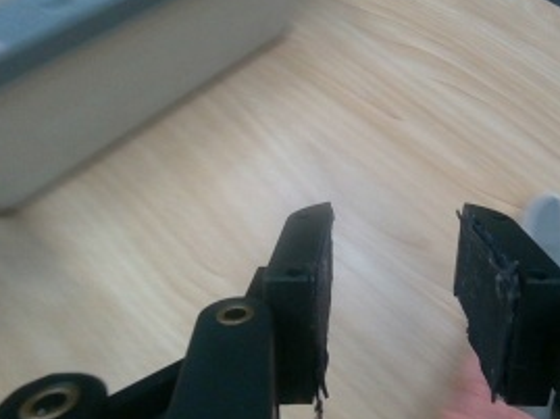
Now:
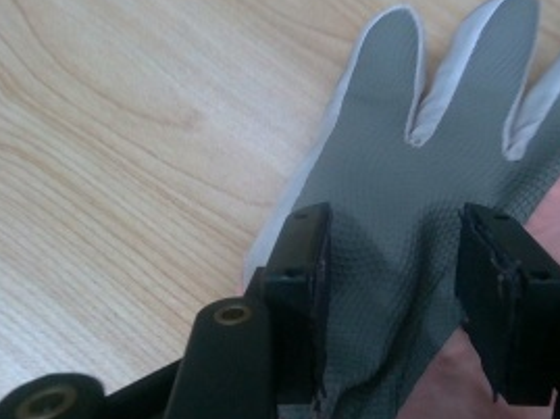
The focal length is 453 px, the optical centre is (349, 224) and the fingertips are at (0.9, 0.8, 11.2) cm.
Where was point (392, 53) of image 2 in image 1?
[547, 220]
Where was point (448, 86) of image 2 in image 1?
out of view
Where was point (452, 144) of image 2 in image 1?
out of view
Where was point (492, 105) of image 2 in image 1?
out of view
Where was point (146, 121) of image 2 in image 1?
[397, 241]
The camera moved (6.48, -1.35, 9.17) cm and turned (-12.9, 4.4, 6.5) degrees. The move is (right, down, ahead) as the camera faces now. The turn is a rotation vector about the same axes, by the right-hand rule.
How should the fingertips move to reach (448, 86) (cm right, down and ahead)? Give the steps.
In image 1: out of view, so can't triangulate
Depth ≈ 12.1 cm
Right of the camera = (x − centre x) × depth ÷ focal length = (448 − 349) × 12.1 ÷ 453 = 2.6 cm
Down from the camera = (y − centre y) × depth ÷ focal length = (86 − 224) × 12.1 ÷ 453 = -3.7 cm
From the fingertips = (right, down, depth) − fingertips = (2.6, -3.7, 12.1) − (0.9, 0.8, 11.2) = (1.7, -4.5, 0.9) cm
If I closed now, would that point be between the fingertips? no
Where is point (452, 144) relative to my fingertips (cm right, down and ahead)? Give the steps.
In image 1: out of view, so can't triangulate
Depth ≈ 11.1 cm
Right of the camera = (x − centre x) × depth ÷ focal length = (452 − 349) × 11.1 ÷ 453 = 2.5 cm
Down from the camera = (y − centre y) × depth ÷ focal length = (144 − 224) × 11.1 ÷ 453 = -2.0 cm
From the fingertips = (right, down, depth) − fingertips = (2.5, -2.0, 11.1) − (0.9, 0.8, 11.2) = (1.6, -2.8, -0.1) cm
If I closed now, would that point be between the fingertips? no
